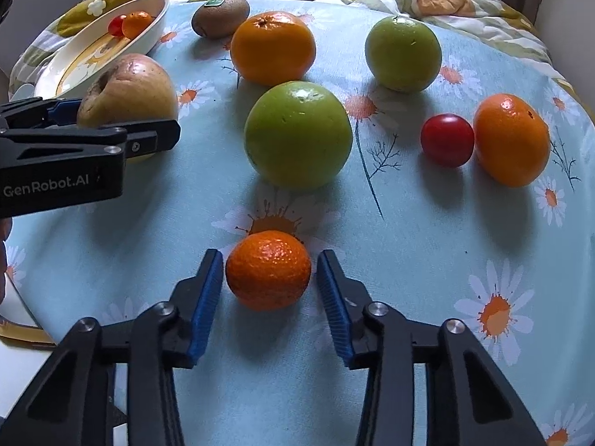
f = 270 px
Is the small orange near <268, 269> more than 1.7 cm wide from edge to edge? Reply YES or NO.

YES

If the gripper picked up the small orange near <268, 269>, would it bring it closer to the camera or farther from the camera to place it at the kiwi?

farther

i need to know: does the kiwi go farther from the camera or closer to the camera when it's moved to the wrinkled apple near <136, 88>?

closer

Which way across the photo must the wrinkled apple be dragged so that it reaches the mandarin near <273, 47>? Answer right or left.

right

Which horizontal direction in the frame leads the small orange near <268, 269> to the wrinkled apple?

left

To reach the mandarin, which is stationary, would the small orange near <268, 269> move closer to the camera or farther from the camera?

farther

